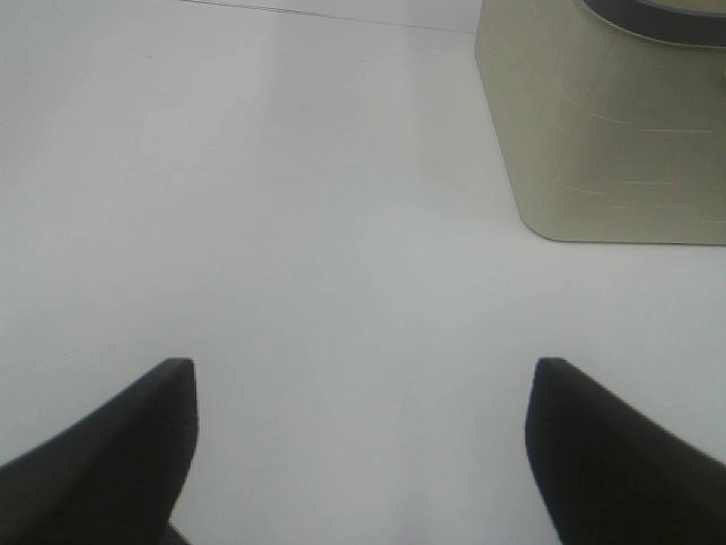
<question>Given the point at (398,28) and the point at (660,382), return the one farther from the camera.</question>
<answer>The point at (398,28)</answer>
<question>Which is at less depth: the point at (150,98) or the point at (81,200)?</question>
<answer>The point at (81,200)</answer>
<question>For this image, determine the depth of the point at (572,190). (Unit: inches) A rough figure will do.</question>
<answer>About 17 inches</answer>
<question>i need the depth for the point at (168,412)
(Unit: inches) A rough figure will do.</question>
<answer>About 4 inches</answer>
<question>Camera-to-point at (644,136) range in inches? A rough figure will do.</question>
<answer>About 15 inches</answer>
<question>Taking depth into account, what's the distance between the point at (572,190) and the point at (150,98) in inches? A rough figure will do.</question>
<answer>About 16 inches</answer>
